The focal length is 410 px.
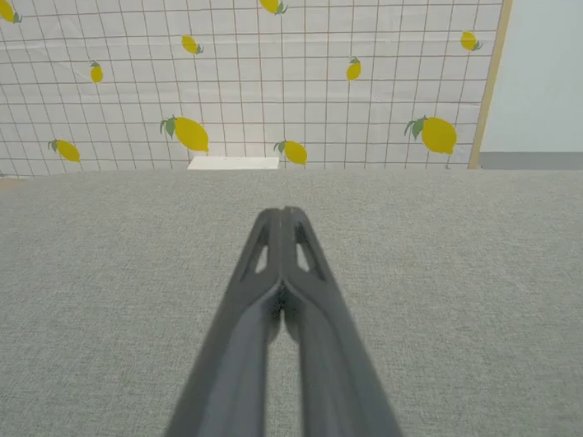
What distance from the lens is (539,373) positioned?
0.243 meters

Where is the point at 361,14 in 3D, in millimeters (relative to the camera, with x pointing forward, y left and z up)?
(828, -144, 427)

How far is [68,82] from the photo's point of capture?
3.042 feet

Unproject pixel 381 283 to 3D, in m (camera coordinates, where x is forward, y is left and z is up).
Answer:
(0.304, -0.065, -0.047)

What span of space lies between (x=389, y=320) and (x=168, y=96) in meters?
0.838

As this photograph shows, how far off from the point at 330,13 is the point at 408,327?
0.749 metres

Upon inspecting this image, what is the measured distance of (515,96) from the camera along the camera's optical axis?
1.097 m

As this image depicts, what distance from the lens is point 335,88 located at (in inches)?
36.09

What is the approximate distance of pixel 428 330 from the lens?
0.268m

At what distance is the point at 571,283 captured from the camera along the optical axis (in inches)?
11.93

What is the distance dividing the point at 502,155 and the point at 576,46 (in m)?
0.324

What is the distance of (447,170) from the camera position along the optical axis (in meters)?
0.483

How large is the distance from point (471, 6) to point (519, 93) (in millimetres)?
381

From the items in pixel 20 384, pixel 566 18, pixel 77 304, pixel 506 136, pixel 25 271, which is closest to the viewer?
pixel 20 384

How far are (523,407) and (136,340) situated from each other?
0.234 m

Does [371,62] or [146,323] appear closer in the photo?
[146,323]

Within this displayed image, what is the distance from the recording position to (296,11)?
0.827 m

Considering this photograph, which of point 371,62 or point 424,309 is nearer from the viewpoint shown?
point 424,309

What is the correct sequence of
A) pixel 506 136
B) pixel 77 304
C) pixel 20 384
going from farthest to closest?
pixel 506 136
pixel 77 304
pixel 20 384

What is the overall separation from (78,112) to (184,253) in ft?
2.707

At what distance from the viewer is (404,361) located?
0.819 feet

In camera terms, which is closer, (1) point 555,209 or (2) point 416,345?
(2) point 416,345

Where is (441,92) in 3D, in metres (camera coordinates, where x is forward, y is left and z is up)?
(0.913, -0.335, 0.284)
